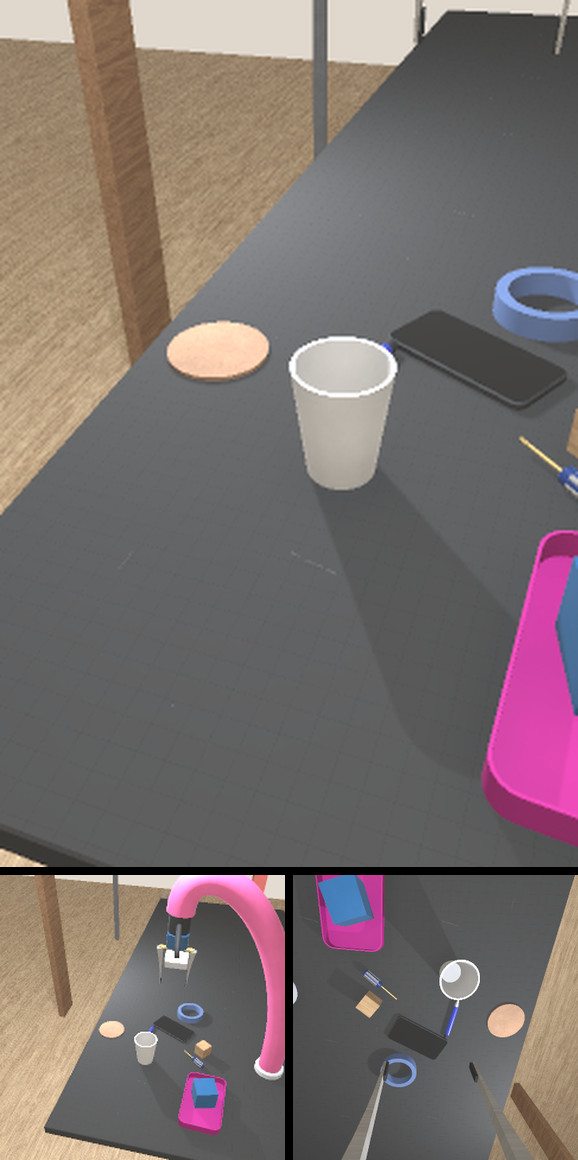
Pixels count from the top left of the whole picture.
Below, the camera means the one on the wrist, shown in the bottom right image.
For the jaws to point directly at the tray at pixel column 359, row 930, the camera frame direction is up.
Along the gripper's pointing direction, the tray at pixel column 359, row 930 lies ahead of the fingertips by 28.9 cm.
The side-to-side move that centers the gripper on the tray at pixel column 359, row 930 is 13.2 cm left.
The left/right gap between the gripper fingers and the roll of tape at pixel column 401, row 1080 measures 5.9 cm left.
